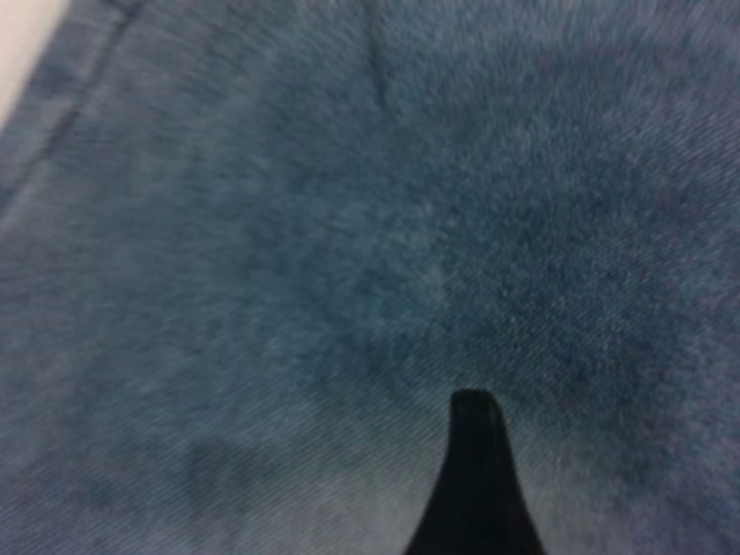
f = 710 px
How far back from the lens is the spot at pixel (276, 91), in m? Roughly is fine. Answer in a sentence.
The spot at pixel (276, 91) lies at roughly 0.15 m from the camera.
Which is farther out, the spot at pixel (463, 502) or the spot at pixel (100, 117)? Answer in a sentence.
Of the two, the spot at pixel (463, 502) and the spot at pixel (100, 117), the farther is the spot at pixel (100, 117).
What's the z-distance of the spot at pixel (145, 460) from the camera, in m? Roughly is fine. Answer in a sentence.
The picture puts the spot at pixel (145, 460) at a depth of 0.15 m.
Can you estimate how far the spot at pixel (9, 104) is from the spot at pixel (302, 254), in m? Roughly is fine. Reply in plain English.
Straight-line distance, the spot at pixel (302, 254) to the spot at pixel (9, 104): 0.07 m.
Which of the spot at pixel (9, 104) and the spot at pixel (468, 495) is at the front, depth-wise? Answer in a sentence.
From the camera's viewpoint, the closer of the spot at pixel (9, 104) and the spot at pixel (468, 495) is the spot at pixel (468, 495).
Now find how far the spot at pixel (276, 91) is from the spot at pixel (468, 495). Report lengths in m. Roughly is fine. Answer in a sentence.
In the real scene, the spot at pixel (468, 495) and the spot at pixel (276, 91) are separated by 0.10 m, point to point.
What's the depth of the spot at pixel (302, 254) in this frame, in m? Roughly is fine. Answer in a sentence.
The distance from the camera to the spot at pixel (302, 254) is 0.15 m.
